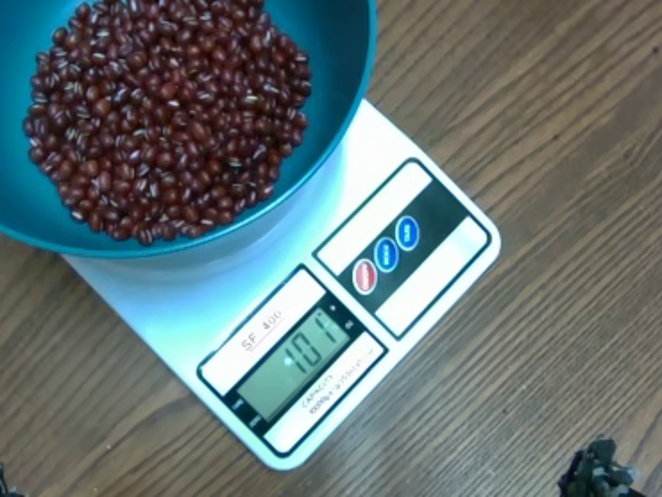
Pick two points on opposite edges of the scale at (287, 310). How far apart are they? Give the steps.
Real size: about 15.2 cm
Opposite edges: (174, 370), (407, 137)
Size in the image = sqrt((407 - 174)^2 + (370 - 137)^2) = 330 px
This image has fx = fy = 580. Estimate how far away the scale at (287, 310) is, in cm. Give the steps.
Distance from the camera = focal length * real size / size in the image = 580 * 15.2 / 330 = 26.7 cm
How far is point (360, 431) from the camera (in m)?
0.271
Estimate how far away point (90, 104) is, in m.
0.246
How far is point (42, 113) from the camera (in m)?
0.249
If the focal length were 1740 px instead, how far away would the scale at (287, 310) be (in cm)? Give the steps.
Distance from the camera = focal length * real size / size in the image = 1740 * 15.2 / 330 = 80.1 cm
